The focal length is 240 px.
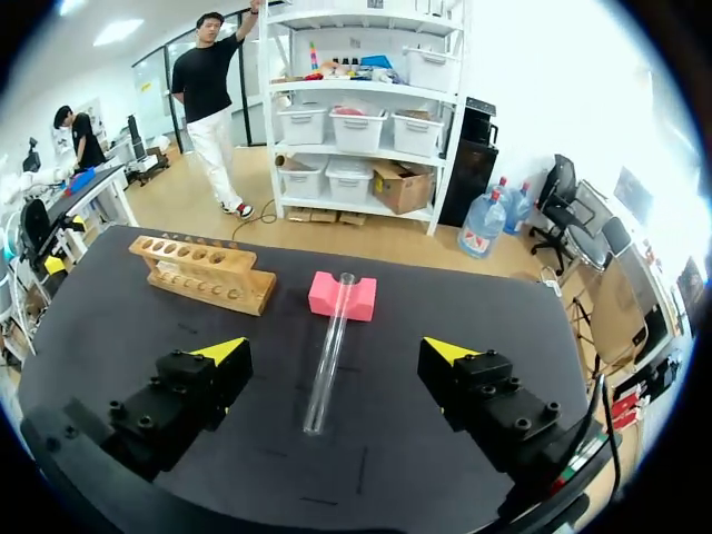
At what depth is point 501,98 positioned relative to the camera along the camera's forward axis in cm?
113.8

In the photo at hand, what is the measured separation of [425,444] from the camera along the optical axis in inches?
7.09

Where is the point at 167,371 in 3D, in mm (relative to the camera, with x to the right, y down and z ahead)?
(-58, 37, 56)

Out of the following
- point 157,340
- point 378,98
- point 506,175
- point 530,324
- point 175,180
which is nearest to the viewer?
point 157,340

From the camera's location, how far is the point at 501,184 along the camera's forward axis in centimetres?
144.7

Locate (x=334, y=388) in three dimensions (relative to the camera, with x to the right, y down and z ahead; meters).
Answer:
(-0.008, 0.144, 0.232)

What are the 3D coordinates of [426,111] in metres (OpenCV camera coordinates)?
(0.589, -1.016, 1.316)

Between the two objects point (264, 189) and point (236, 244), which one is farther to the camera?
point (264, 189)

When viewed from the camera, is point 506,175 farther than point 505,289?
Yes

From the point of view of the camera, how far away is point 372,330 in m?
0.287

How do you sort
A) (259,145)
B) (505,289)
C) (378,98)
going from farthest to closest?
(259,145) > (378,98) > (505,289)

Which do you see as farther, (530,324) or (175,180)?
(175,180)

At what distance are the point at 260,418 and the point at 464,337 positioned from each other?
0.272m

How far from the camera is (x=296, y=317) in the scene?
0.978ft

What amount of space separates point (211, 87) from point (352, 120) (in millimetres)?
998

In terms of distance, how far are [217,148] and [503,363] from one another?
1840 millimetres

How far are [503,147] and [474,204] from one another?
0.689m

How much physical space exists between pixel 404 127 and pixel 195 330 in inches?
51.88

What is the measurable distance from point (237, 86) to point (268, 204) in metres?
2.374

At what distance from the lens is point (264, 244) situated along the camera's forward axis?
1569 millimetres

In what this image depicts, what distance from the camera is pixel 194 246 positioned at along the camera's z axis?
0.266 meters

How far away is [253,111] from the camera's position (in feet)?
9.291

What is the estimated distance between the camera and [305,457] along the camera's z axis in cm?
17.2
